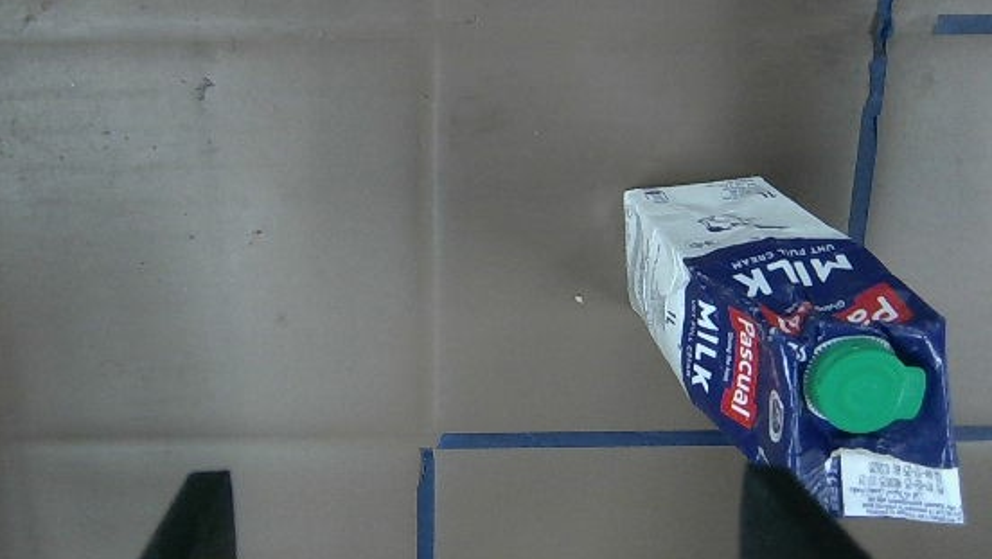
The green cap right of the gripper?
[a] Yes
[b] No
a
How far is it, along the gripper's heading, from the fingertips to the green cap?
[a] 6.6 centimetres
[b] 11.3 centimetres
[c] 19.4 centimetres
b
